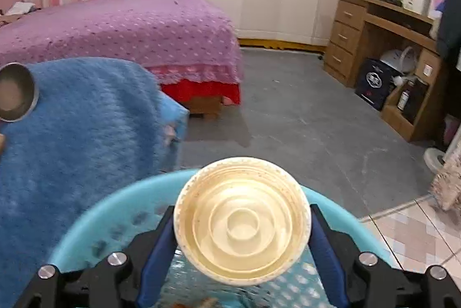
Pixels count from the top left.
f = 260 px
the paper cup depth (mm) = 105
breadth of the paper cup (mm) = 57
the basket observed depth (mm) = 51
